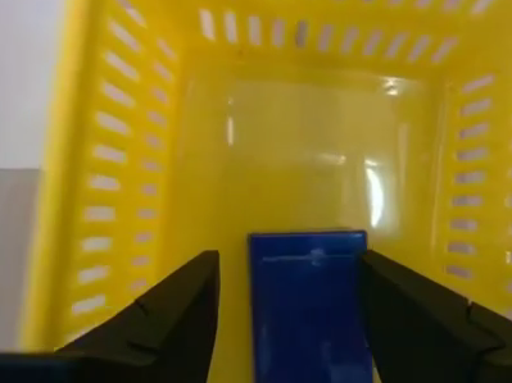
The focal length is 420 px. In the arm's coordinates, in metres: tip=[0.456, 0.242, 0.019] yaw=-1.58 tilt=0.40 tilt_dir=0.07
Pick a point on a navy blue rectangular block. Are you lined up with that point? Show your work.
Navy blue rectangular block: at (307, 317)
Going straight down, the gripper lands at: (291, 264)
Error right in the image ~ 0.003 m
Error up in the image ~ -0.013 m
Image right, in the arm's axes = (cos(yaw), sin(yaw)) = (cos(-1.58), sin(-1.58)) = (-0.009, -1.000)
Image up, in the arm's axes = (-sin(yaw), cos(yaw)) = (1.000, -0.009)
Move = error right * image right + error up * image up = 0.003 * (-0.009, -1.000) + (-0.013) * (1.000, -0.009) = (-0.013, -0.003) m
Target = tip + move = (0.456, 0.242) + (-0.013, -0.003) = (0.443, 0.239) m
Distance to move = sqrt((-0.013)**2 + (-0.003)**2) = 0.013 m
Lined up (within 0.02 m)? 0.013 < 0.02, so yes
